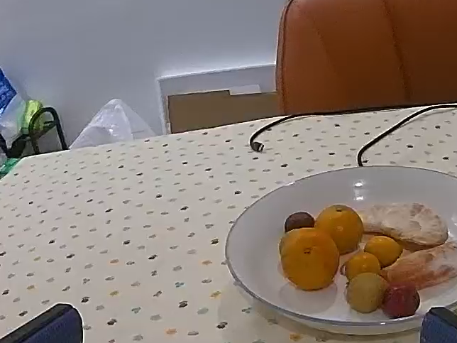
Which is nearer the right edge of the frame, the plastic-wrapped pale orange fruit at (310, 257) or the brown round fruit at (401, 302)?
The brown round fruit
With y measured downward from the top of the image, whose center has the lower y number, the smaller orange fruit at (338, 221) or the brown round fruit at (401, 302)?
The smaller orange fruit
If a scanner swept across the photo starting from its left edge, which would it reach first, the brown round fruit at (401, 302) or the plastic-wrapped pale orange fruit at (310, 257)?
The plastic-wrapped pale orange fruit
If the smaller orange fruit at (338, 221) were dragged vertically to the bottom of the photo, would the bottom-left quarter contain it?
No
